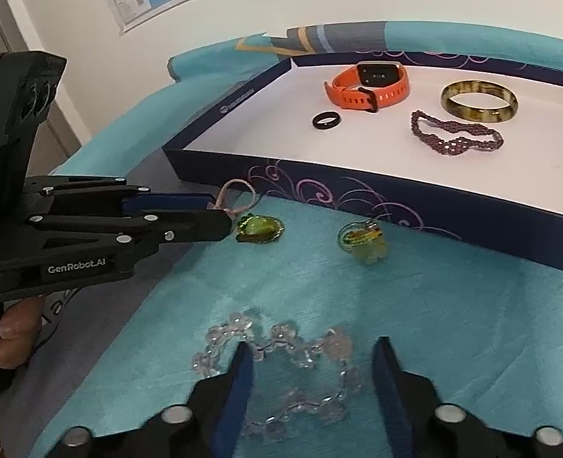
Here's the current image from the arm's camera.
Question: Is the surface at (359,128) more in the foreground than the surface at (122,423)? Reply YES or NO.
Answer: NO

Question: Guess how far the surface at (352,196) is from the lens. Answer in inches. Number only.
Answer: 6.7

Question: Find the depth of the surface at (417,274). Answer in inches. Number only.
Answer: 5.6

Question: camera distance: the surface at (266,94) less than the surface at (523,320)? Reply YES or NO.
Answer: NO

